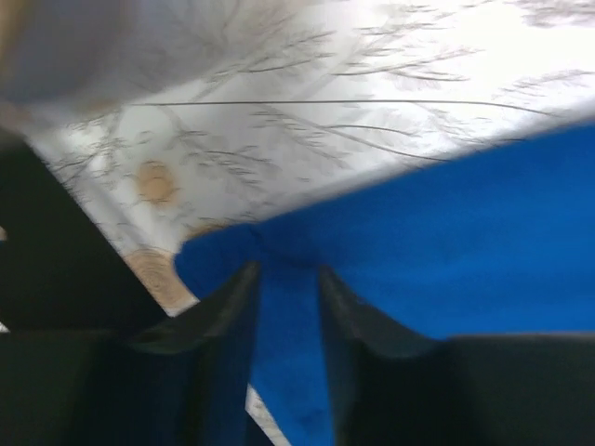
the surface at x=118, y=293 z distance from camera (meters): 0.145
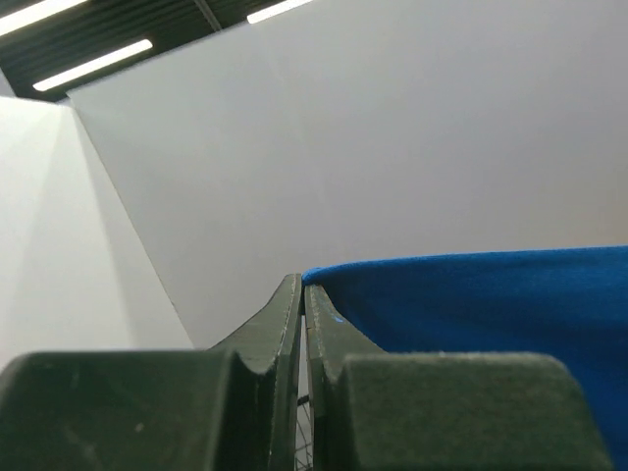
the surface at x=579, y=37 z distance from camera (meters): 0.745
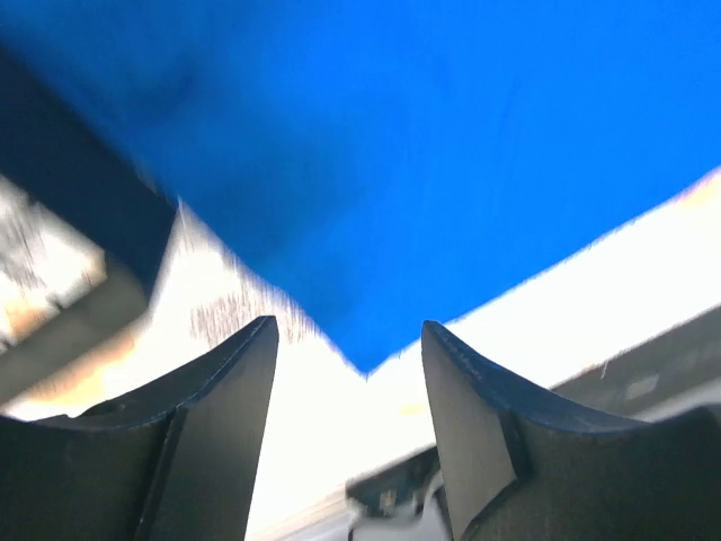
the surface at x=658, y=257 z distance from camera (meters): 0.267
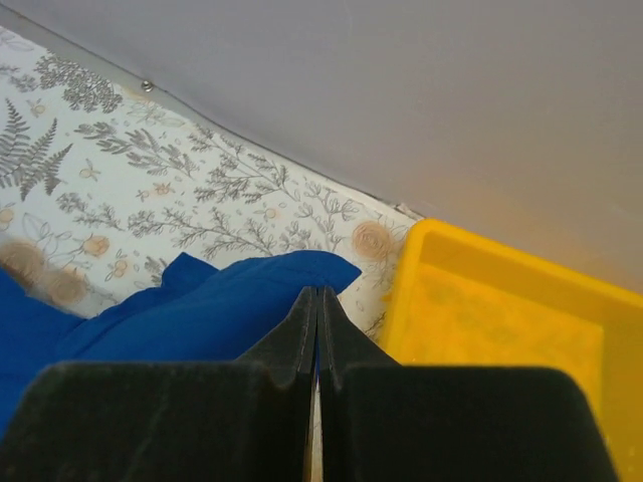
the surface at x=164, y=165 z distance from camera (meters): 0.349
